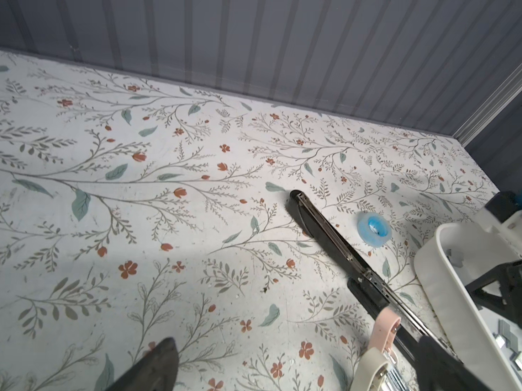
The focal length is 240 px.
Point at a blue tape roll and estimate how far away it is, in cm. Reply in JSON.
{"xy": [374, 230], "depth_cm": 39.2}
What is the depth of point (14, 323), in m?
0.191
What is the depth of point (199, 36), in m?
0.423
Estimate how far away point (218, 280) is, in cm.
26.4
